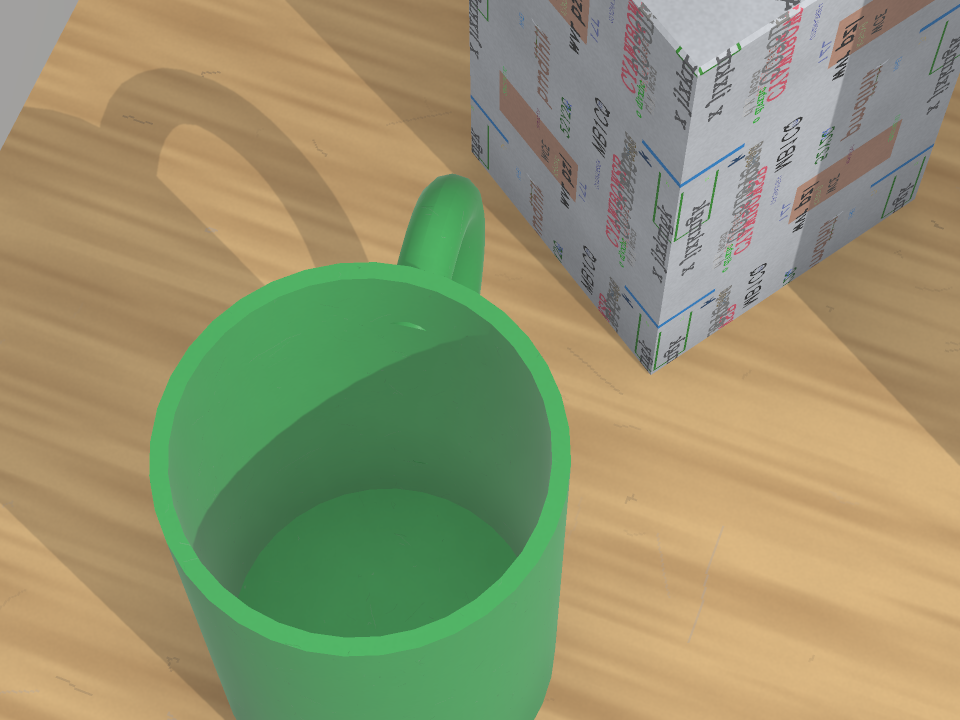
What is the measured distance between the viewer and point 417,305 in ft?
1.300

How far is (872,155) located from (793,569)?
0.084 meters

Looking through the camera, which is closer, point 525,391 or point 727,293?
point 525,391

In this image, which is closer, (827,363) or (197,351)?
(197,351)

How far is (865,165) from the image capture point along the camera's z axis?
0.471 metres

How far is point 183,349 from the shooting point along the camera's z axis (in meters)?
0.498

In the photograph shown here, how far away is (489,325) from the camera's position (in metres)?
0.387

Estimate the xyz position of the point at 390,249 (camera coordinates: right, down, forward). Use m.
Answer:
(-0.019, -0.024, 0.507)

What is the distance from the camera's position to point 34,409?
1.616 feet

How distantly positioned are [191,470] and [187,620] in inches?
3.16

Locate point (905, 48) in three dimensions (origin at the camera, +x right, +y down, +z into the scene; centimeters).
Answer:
(7.7, -5.6, 43.1)

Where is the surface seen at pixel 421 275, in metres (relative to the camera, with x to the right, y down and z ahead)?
(-0.010, -0.014, 0.390)

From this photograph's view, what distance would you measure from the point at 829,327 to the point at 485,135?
8.3cm

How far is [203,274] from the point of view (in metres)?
0.505

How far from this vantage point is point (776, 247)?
478mm

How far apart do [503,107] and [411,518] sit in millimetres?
85

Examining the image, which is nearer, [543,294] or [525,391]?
[525,391]

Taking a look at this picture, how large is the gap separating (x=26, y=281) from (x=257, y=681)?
141mm

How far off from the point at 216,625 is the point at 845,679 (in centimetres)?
14.5

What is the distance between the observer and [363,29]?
528 mm

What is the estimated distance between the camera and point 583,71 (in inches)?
16.76
